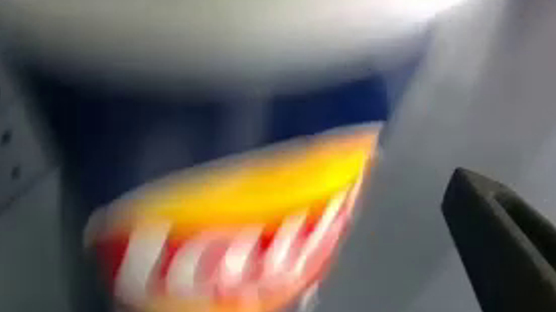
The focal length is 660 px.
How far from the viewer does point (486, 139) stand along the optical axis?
13.40 inches

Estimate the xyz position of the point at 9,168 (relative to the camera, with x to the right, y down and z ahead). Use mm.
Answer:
(-117, 5, 276)

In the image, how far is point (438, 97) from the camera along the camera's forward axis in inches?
13.98

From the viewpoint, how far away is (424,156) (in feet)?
1.082

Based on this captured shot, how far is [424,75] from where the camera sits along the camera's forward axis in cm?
36.5

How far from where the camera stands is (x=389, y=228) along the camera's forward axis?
30.1 centimetres

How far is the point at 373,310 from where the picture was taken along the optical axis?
0.900 feet

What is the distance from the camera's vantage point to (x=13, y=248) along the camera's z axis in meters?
0.277

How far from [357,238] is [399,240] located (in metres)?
0.018

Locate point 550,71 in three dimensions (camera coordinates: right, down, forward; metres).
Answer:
(0.134, -0.041, 0.375)

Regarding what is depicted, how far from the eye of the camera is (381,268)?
28.8 centimetres

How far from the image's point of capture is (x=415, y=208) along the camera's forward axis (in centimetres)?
31.0

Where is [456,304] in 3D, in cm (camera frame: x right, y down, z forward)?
(7.0, 6.0, 28.1)
